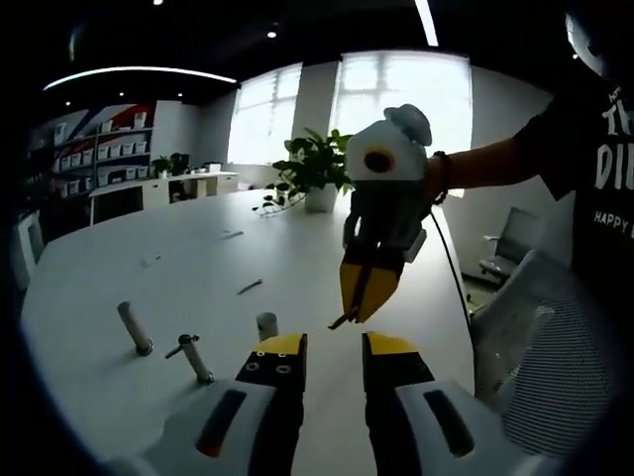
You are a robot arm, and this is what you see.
Along the optical axis, what's the offset from point (436, 118) to point (214, 157)?
A: 49 centimeters B: 80 centimeters C: 214 centimeters D: 131 centimeters
Answer:
C
Distance of point (436, 118) relative to point (214, 157)?
A: 247 centimeters B: 459 centimeters
Answer:
B
Who's closer to the camera, point (464, 95) or point (354, 77)?
A: point (464, 95) B: point (354, 77)
Answer:
A
camera to point (393, 288) longer than camera to point (254, 326)?
A: No B: Yes
Answer:
A
Compute the norm of the vector from point (354, 77) to point (464, 95).
A: 258 centimeters B: 436 centimeters C: 153 centimeters D: 736 centimeters
Answer:
C
